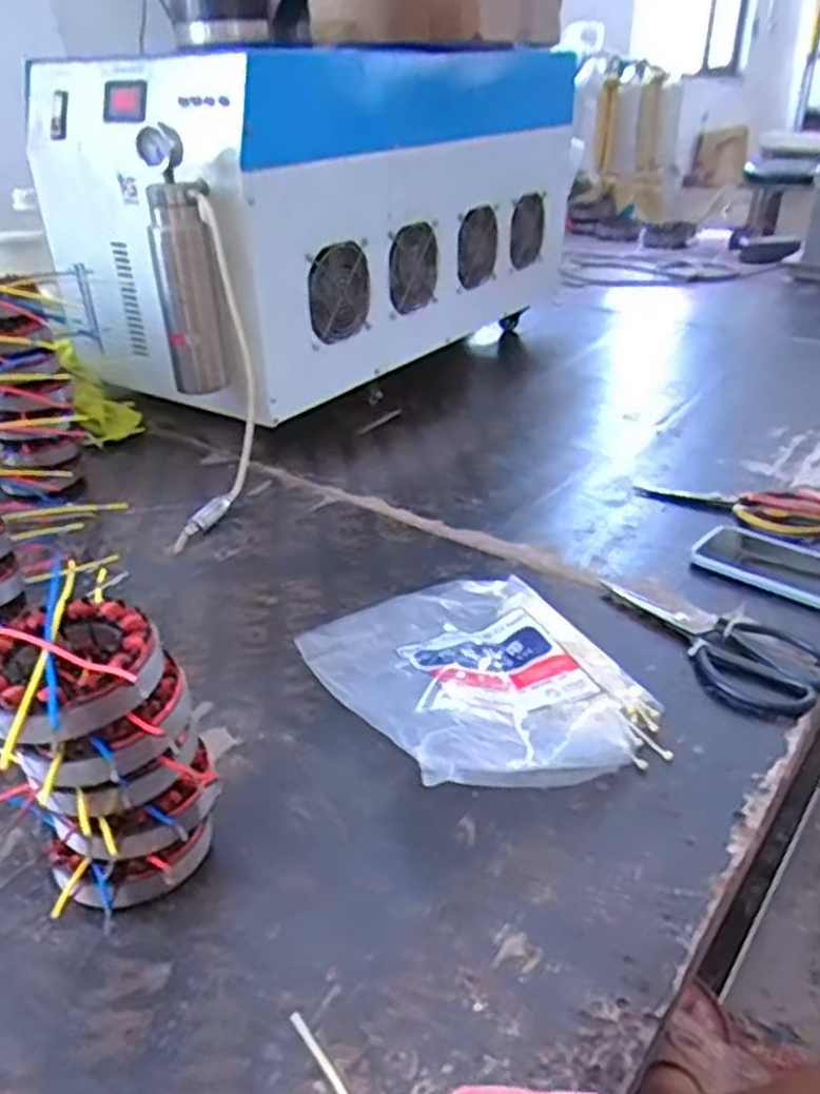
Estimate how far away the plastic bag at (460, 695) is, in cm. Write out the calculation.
Edge pixels: (296, 639), (669, 759)
Actual size ≈ 28.8 cm
Size in pixels = √((669 − 296)² + (759 − 639)²) = 392 px
Focal length ≈ 820 px
Distance = focal length × actual size ÷ size in pixels = 820 × 28.8 ÷ 392 = 60.2 cm
